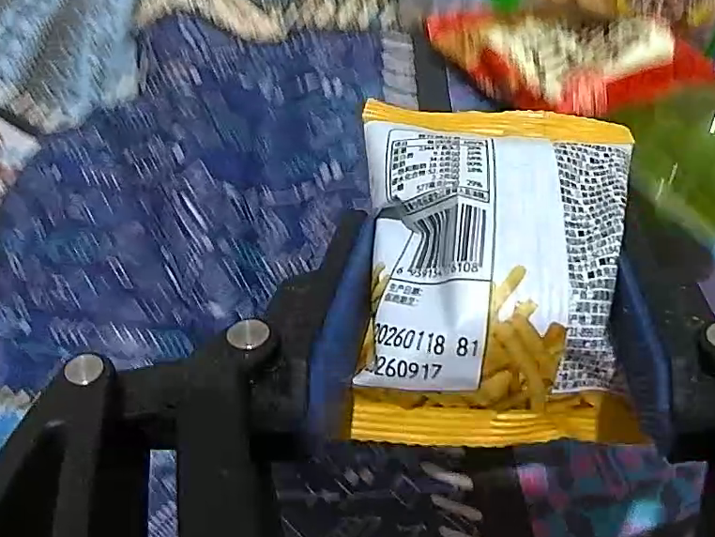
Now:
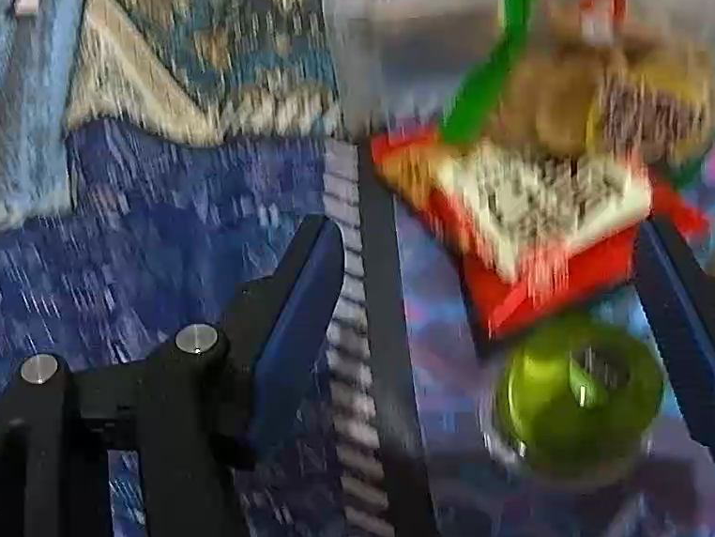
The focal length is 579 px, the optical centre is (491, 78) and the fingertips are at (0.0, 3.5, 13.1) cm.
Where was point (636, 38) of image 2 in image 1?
out of view
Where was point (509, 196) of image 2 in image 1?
[551, 56]
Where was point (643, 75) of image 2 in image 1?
out of view
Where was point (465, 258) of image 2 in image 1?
[515, 97]
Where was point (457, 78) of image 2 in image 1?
out of view
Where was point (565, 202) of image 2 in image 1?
[600, 54]
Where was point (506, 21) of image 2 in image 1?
out of view
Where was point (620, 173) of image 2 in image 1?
[647, 26]
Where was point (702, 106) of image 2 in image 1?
out of view
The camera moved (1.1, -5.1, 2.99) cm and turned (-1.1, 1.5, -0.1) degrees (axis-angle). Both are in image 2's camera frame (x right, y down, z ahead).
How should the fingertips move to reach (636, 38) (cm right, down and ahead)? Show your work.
In image 1: out of view, so can't triangulate
Estimated depth ~ 16.6 cm
Right of the camera ~ 4.3 cm
Down from the camera ~ -1.2 cm
Offset = (right, down, depth) - fingertips = (4.3, -1.2, 16.6) - (0.0, 3.5, 13.1) = (4.3, -4.7, 3.5) cm
Between the fingers? no
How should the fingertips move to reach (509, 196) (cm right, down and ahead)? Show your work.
In image 1: (551, 56)
Lens distortion: small
Corrected for the turn = (551, 56) rotated by (1.1, -1.5, 0.1) degrees = (536, 45)
Disparity in y = 45 - 196 = -151 px
Pixels from centre = 45 - 78 = -33 px
Depth = (focal length * move down - pixels from centre * move ahead) / disparity = (579 * (-5.1) - (-33) * 2.99) / (-151) = (-2952.9 - (-98.67)) / (-151) = -2854.23 / (-151) = 18.9 cm
Right of the camera = (x - centre x) * depth / focal length = (509 - 491) * 18.9 / 579 = 0.6 cm
Down from the camera = (y - centre y) * depth / focal length = (196 - 78) * 18.9 / 579 = 3.9 cm
Offset = (right, down, depth) - fingertips = (0.6, 3.9, 18.9) - (0.0, 3.5, 13.1) = (0.6, 0.4, 5.8) cm
Between the fingers? no
